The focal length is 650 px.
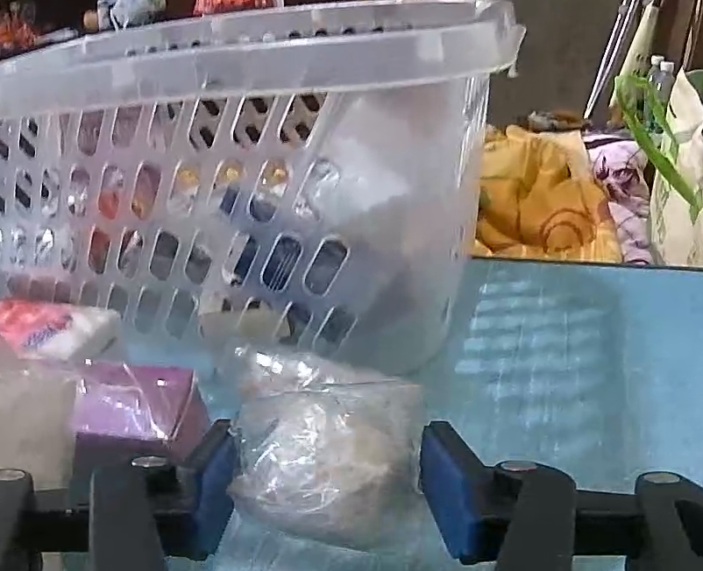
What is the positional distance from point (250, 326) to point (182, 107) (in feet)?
0.291

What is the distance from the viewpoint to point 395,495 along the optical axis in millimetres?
123

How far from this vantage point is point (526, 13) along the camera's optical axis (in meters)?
2.371

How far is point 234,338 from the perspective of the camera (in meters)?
0.252

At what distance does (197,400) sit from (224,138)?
0.083 m

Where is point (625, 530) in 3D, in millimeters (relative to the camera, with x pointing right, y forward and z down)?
(40, 84, 35)

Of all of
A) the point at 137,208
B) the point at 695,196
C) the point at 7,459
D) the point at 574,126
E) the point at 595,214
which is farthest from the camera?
the point at 574,126

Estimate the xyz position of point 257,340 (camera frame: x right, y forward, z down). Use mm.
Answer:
(-36, 251, 21)

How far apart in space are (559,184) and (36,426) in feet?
3.133

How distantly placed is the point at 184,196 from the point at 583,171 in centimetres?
90.1

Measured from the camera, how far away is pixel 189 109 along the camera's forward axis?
0.198m

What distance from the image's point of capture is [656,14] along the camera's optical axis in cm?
147.6

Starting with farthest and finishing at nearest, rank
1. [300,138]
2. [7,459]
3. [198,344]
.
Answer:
[198,344]
[300,138]
[7,459]

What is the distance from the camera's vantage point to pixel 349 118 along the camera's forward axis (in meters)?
0.187

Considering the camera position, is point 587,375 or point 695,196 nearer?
point 587,375

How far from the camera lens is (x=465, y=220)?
0.249 m

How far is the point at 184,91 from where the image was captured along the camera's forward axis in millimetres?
181

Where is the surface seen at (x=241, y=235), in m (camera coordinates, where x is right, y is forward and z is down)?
(-0.038, 0.224, -0.017)

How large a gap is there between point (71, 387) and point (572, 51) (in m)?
2.600

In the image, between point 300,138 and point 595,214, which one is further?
point 595,214

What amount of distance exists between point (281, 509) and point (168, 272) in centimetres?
14.5

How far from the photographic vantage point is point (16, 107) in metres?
0.205
